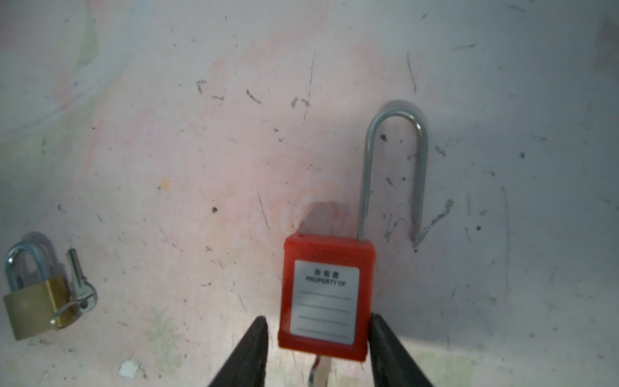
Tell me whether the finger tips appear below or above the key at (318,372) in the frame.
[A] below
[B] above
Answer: B
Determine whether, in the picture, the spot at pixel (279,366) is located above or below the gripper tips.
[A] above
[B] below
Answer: B
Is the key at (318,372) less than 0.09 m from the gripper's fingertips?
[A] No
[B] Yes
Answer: B
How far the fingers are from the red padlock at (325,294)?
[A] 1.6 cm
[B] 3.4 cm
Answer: A
